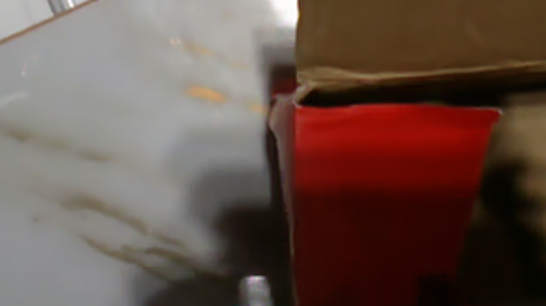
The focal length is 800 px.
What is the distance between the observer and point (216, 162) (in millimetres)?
363

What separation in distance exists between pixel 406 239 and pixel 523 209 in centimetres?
14.3

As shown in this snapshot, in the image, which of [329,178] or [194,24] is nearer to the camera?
[329,178]

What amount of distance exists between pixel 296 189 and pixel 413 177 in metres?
0.03

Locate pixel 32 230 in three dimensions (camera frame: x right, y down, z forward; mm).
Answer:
(-110, 35, 363)

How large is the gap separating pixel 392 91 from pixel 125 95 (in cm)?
16.8

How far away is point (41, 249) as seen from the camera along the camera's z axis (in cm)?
36.4

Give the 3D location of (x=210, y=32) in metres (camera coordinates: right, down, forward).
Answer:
(-0.028, -0.054, 0.357)

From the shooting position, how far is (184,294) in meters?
0.37

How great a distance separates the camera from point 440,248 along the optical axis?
0.805 ft

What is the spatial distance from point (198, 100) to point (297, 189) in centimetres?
14.3

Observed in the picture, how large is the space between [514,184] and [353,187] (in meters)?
0.16

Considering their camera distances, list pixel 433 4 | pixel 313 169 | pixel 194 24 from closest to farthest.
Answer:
pixel 433 4 → pixel 313 169 → pixel 194 24

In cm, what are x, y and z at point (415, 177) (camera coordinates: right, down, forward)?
(4.0, 0.7, 23.5)

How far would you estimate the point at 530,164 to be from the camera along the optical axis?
0.36m

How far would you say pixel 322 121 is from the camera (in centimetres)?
22.2

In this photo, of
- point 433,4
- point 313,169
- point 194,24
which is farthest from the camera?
point 194,24

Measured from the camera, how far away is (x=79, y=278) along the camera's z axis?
1.199 ft

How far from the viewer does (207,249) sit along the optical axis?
0.37 metres

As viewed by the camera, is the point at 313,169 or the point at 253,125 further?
the point at 253,125

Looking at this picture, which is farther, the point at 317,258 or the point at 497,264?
the point at 497,264

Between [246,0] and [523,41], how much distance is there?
17.2 centimetres

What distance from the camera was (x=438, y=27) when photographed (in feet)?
0.66
